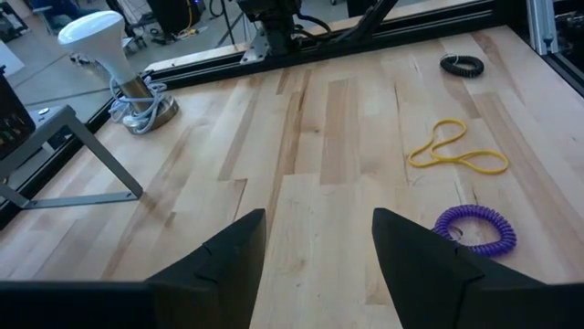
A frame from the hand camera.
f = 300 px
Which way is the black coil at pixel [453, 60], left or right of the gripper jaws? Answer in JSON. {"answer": "right"}
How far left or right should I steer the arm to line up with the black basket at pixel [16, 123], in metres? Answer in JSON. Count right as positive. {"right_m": -0.250}
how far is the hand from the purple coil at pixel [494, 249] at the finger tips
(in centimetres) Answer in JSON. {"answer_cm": 17.7}
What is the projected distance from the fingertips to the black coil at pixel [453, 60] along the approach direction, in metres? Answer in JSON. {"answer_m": 0.340}
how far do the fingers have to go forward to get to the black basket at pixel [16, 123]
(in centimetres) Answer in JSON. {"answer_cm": 15.3}
